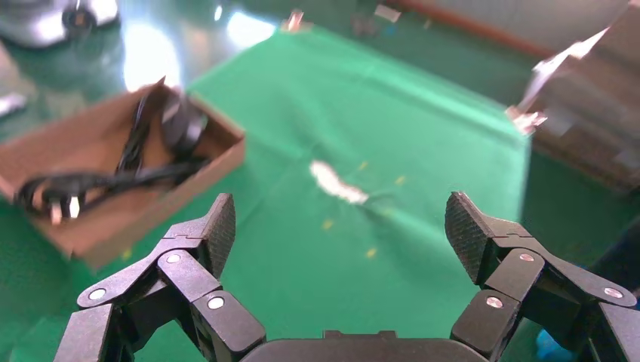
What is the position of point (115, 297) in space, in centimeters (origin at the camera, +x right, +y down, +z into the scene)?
(-5.8, 3.2, 9.2)

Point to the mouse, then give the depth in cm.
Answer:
[180, 124], 45.2 cm

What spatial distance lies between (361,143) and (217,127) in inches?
9.25

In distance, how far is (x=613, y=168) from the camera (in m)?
1.60

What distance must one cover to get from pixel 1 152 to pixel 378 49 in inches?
90.43

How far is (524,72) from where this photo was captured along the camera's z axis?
2436 millimetres

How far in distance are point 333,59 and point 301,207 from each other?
39.4cm

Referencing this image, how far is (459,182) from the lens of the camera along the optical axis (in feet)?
1.77

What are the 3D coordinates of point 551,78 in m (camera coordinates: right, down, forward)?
(1.126, -0.524, 1.590)

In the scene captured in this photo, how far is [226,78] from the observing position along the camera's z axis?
2.011 feet

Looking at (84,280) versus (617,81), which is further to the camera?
(617,81)

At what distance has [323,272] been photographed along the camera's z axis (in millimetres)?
409

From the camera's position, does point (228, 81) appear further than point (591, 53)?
No

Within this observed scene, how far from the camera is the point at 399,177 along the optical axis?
526 mm

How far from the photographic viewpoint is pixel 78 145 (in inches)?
17.90

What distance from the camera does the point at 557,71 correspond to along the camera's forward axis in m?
1.56

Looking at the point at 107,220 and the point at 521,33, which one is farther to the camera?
the point at 521,33

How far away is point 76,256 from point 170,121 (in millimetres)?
208

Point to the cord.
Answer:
(112, 177)
